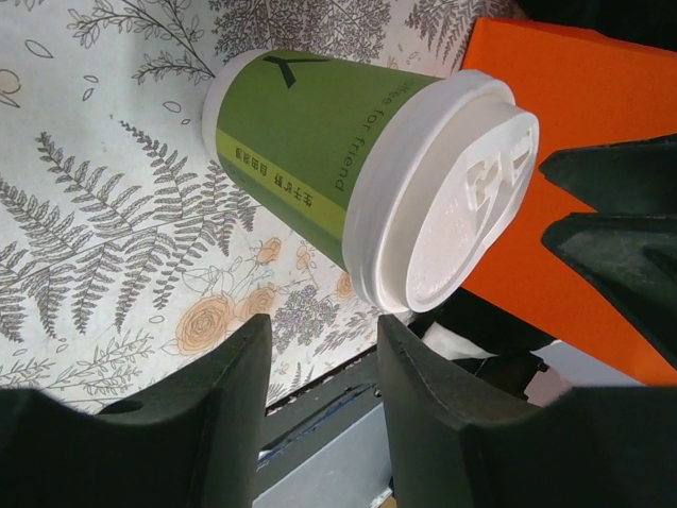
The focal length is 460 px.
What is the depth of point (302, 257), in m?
0.31
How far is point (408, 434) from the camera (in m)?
0.09
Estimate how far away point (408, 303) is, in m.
0.15
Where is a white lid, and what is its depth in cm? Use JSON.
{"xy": [444, 178], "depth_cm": 12.9}
